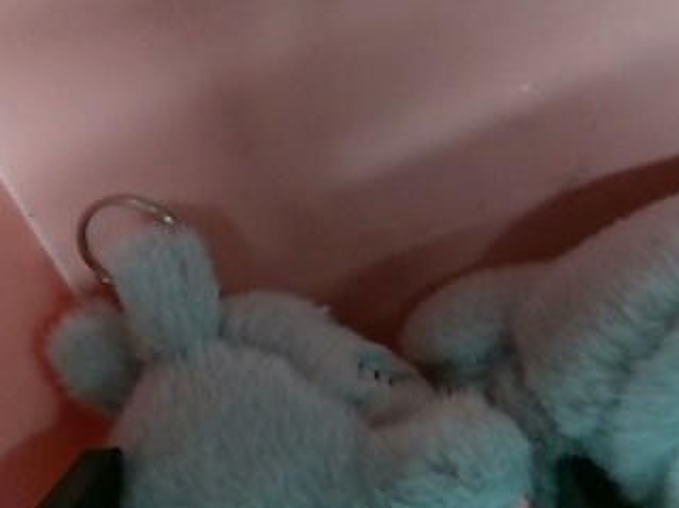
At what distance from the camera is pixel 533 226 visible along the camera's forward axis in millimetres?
173

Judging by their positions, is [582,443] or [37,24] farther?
[37,24]

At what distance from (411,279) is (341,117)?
41 millimetres

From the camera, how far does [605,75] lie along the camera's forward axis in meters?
0.153

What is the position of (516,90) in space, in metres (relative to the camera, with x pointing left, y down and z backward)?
(-0.035, -0.032, -0.157)

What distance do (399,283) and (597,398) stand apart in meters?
0.061

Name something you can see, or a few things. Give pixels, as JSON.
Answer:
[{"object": "small metal ring", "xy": [118, 222]}]

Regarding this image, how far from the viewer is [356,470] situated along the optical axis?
140mm

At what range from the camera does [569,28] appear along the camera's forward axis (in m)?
0.149

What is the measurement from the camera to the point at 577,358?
13.4 cm

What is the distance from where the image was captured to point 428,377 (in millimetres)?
170

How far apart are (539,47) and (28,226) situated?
0.384 feet

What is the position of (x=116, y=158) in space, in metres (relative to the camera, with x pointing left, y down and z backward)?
(0.046, -0.020, -0.174)

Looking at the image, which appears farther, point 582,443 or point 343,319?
point 343,319

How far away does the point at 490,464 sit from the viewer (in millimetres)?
136

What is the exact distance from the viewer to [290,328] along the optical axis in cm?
16.1

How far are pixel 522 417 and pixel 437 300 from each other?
37mm

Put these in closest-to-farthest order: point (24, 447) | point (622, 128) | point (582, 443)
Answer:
point (582, 443)
point (622, 128)
point (24, 447)
